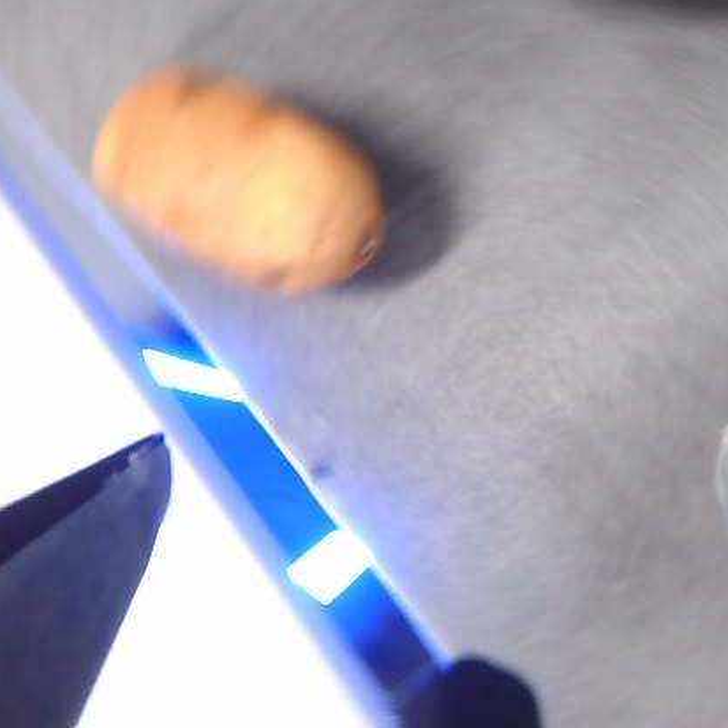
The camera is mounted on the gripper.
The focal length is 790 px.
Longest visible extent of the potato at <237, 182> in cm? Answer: Around 9.4 cm.
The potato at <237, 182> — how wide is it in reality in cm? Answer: Around 5.4 cm.
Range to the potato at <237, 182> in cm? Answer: Around 22.7 cm.
